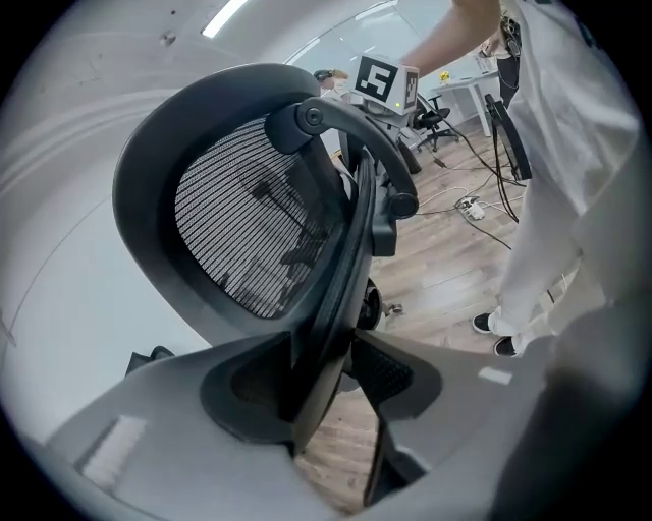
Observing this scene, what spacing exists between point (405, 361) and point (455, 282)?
103.9cm

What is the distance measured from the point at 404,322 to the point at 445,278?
0.377 meters

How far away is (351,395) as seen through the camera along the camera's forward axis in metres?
0.761

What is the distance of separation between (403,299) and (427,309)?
0.550ft

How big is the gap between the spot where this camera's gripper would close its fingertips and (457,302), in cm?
96.0

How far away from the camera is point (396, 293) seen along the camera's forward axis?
98.3 centimetres

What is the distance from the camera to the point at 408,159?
1.538 metres

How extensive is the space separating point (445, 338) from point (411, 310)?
261 millimetres

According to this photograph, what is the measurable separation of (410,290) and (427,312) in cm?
19.2

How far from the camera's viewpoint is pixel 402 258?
1110 millimetres

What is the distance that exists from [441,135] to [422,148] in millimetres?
375

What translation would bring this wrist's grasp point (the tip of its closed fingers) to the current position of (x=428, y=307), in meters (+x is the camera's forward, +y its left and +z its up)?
(0.678, -0.609, -0.247)

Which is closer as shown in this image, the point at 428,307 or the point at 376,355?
the point at 376,355

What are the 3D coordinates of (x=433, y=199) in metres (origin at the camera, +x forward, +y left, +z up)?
(1.227, -1.032, 0.546)

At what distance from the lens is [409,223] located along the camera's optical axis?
127.6cm

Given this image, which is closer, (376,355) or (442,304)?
(376,355)

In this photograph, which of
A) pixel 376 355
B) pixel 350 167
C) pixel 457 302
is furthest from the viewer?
pixel 457 302

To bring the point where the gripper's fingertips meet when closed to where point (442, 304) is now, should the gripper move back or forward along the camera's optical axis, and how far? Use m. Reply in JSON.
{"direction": "forward", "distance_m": 0.631}

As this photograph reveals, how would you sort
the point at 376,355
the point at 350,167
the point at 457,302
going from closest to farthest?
the point at 376,355 → the point at 350,167 → the point at 457,302

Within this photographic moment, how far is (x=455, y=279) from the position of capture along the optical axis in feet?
2.495

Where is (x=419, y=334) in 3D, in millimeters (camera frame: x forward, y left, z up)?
(736, -536, -436)

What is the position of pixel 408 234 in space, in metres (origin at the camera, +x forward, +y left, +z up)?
(1.215, -0.716, 0.197)

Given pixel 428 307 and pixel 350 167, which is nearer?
pixel 350 167

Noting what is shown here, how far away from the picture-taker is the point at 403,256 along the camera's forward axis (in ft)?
3.653

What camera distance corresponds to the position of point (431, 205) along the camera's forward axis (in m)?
1.213

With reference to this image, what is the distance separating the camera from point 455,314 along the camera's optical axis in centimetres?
65.9

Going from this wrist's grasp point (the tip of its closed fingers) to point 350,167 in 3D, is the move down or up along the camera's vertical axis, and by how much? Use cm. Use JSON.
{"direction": "up", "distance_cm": 23.1}
